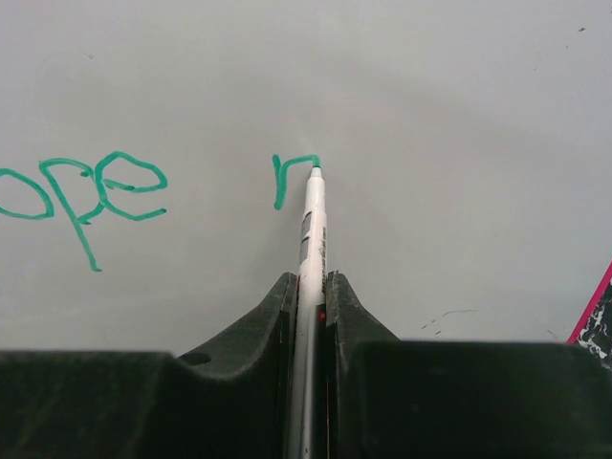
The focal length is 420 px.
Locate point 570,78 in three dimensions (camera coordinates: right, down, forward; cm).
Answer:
(11.8, -6.7, 17.6)

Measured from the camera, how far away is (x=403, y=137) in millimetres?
187

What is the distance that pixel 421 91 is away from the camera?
175 mm

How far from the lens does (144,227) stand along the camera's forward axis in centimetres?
20.9

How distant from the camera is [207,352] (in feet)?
0.259

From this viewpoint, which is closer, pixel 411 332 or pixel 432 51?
pixel 432 51

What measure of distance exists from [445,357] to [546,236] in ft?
0.782

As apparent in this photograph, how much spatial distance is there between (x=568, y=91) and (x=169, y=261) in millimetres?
211

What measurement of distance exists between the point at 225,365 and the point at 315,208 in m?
0.103

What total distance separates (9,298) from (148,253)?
83 millimetres

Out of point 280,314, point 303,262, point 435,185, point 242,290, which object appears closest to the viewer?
point 280,314

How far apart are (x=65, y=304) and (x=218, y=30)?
17.3 centimetres

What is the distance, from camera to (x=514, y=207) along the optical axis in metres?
0.217

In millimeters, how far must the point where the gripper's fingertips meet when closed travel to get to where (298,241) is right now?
73

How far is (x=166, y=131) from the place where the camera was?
0.179 metres

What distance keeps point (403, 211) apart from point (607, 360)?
0.267 metres

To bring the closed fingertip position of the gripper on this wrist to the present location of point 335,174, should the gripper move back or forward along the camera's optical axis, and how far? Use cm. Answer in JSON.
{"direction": "forward", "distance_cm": 4.8}

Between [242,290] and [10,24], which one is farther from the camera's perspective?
[242,290]

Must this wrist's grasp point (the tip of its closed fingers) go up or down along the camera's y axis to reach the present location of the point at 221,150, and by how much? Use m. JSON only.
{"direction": "up", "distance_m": 0.054}

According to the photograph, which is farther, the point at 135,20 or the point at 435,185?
the point at 435,185

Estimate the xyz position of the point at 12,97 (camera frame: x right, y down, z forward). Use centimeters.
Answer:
(-11.2, -5.1, 16.6)

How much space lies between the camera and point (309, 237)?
15.4 cm

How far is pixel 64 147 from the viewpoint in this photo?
7.11 inches

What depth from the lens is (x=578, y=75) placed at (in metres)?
0.175

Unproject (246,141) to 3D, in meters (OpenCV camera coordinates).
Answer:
(-0.026, -0.039, 0.184)

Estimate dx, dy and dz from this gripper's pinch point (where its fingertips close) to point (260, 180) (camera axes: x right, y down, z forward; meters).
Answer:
(-0.023, -0.042, 0.048)

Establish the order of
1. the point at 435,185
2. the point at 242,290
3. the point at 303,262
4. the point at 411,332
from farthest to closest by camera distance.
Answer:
1. the point at 411,332
2. the point at 242,290
3. the point at 435,185
4. the point at 303,262
